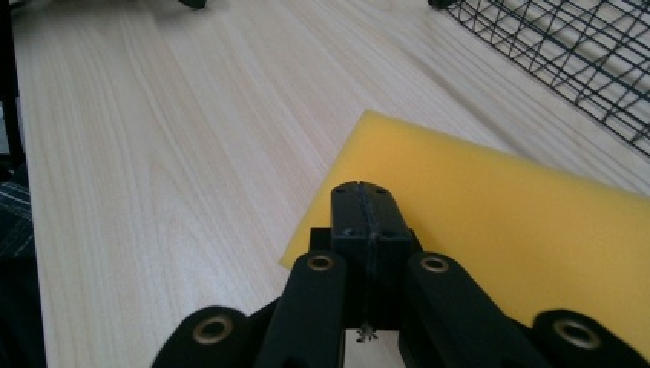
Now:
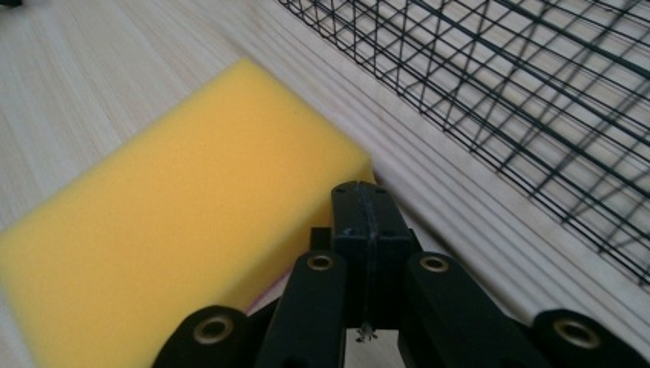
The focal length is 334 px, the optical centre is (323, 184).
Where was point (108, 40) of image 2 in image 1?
[285, 43]
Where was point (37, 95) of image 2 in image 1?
[225, 88]
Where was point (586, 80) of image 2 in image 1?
out of view
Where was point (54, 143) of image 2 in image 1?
[244, 133]
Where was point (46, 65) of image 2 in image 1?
[230, 62]
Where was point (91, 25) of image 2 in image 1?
[268, 28]
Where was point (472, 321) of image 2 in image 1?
on the gripper
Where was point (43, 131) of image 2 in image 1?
[233, 121]
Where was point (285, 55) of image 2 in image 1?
[467, 72]
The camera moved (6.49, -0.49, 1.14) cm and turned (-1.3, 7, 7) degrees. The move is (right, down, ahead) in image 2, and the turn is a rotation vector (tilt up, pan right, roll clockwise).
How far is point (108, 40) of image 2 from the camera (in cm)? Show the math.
Match in image 1: (285, 43)
Lens distortion: small
Without the rotation = (285, 43) rotated by (1.3, -7, -7) degrees = (224, 39)
Parallax in x = 224 - 108 = 116 px
Pixels from centre = 224 - 323 = -99 px
Depth = (focal length * move right - pixels from centre * move ahead) / parallax = (334 * 6.49 - (-99) * 1.14) / 116 = (2167.66 - (-112.86)) / 116 = 2280.52 / 116 = 19.7 cm
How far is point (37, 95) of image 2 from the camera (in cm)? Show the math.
Match in image 1: (225, 88)
Lens distortion: small
Without the rotation = (225, 88) rotated by (1.3, -7, -7) degrees = (166, 91)
Parallax in x = 166 - 37 = 129 px
Pixels from centre = 166 - 323 = -157 px
Depth = (focal length * move right - pixels from centre * move ahead) / parallax = (334 * 6.49 - (-157) * 1.14) / 129 = (2167.66 - (-178.98)) / 129 = 2346.64 / 129 = 18.2 cm
